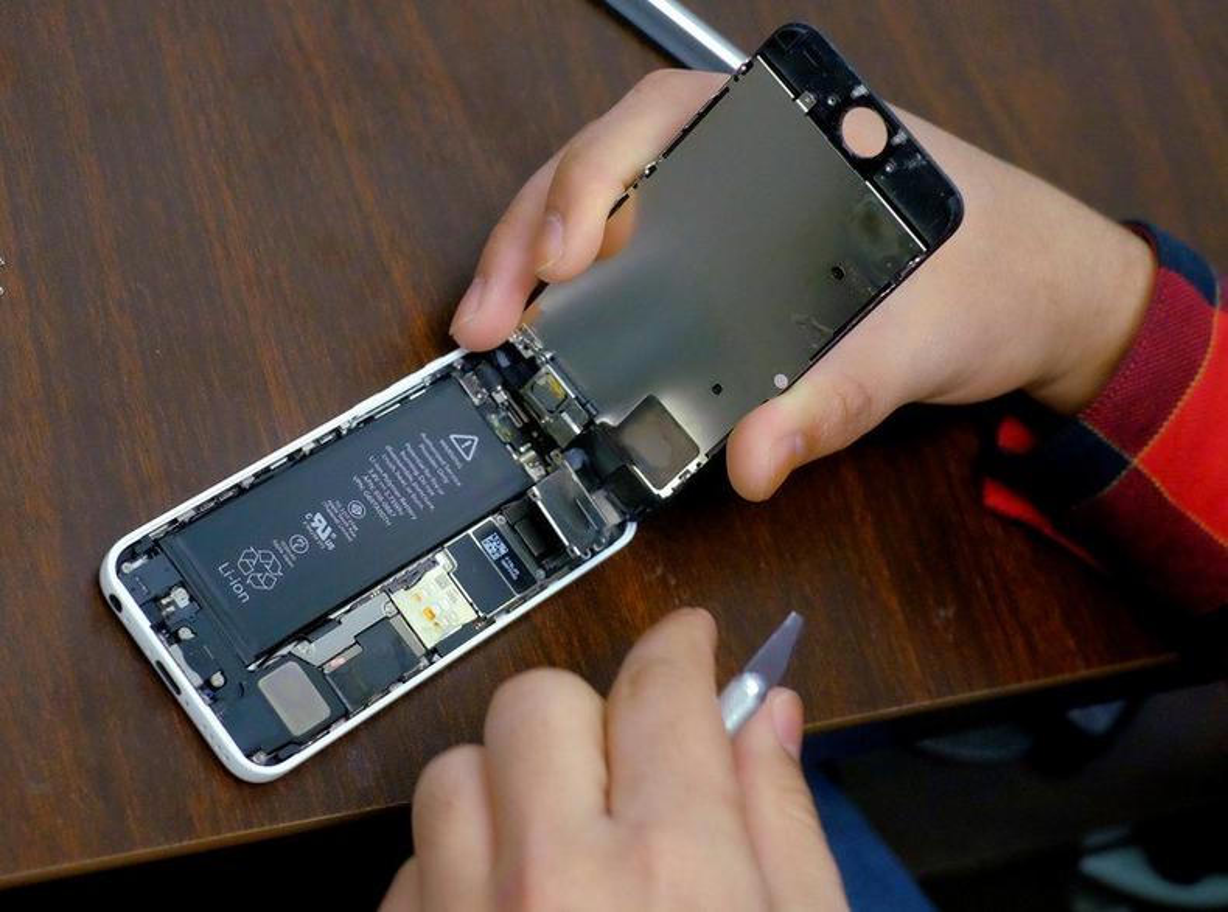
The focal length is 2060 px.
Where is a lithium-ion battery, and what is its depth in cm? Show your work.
Pixel: (345, 516)
Opposite edges: (199, 600), (491, 435)
Apparent size = √((491 − 199)² + (600 − 435)²) = 335 px
Physical size ≈ 7.4 cm
Distance from the camera = focal length × physical size / apparent size = 2060 × 7.4 / 335 = 45.5 cm
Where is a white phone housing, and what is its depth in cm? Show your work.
Pixel: (341, 727)
Opposite edges: (154, 667), (630, 522)
Apparent size = √((630 − 154)² + (667 − 522)²) = 498 px
Physical size ≈ 10.5 cm
Distance from the camera = focal length × physical size / apparent size = 2060 × 10.5 / 498 = 43.4 cm
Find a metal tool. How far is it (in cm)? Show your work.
Pixel: (759, 675)
Opposite edges: (725, 729), (801, 616)
Apparent size = √((801 − 725)² + (729 − 616)²) = 136 px
Physical size ≈ 2.9 cm
Distance from the camera = focal length × physical size / apparent size = 2060 × 2.9 / 136 = 43.9 cm
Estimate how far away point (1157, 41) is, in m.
0.578
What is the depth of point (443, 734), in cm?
44.9
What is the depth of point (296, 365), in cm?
47.2
